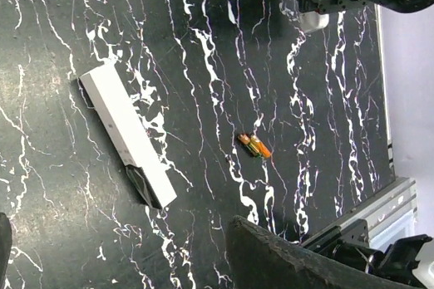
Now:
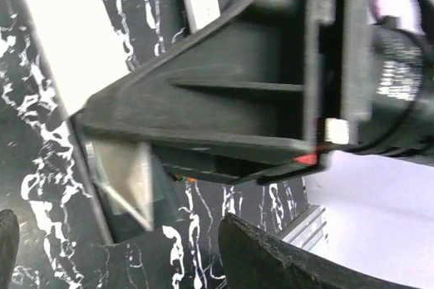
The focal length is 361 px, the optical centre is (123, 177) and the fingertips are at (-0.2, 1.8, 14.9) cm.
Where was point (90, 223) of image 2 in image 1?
[179, 193]
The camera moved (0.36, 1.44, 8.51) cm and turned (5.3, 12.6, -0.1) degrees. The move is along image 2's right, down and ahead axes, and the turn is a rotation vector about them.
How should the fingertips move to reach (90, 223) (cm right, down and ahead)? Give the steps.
Same point in image 1: (179, 193)
Lens distortion: small
With the camera's turn undone = (179, 193) rotated by (-5.3, -12.6, 0.1) degrees = (99, 227)
Shift in x = 99 - 90 = 9 px, too small to triangulate
Depth ≈ 32.8 cm
Right of the camera = (x - centre x) * depth / focal length = (90 - 123) * 32.8 / 361 = -3.0 cm
Down from the camera = (y - centre y) * depth / focal length = (223 - 177) * 32.8 / 361 = 4.2 cm
Offset = (right, down, depth) - fingertips = (-3.0, 4.2, 32.8) - (-0.2, 1.8, 14.9) = (-2.8, 2.4, 17.9) cm
Would the fingertips close on that exact spot? no
